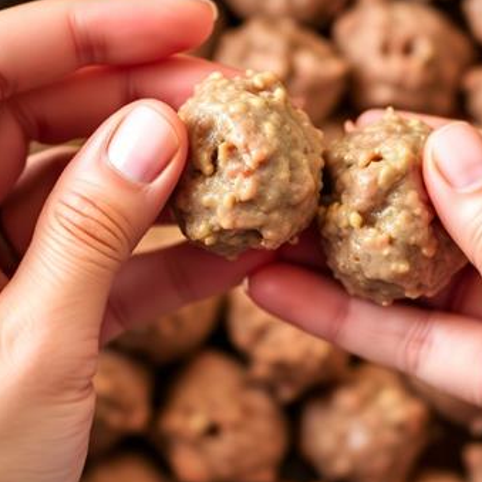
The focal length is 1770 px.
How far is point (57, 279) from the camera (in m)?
0.368
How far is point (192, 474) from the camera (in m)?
0.499
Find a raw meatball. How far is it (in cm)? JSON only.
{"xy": [384, 215], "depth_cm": 39.8}
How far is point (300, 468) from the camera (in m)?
0.528
